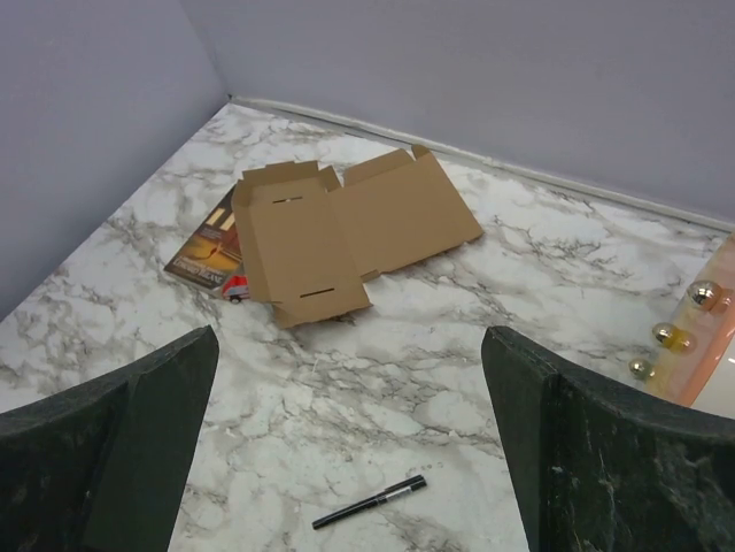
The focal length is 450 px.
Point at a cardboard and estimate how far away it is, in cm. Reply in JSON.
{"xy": [317, 238], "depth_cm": 69.8}
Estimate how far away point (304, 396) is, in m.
0.571
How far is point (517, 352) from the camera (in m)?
0.118
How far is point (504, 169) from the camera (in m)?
0.718
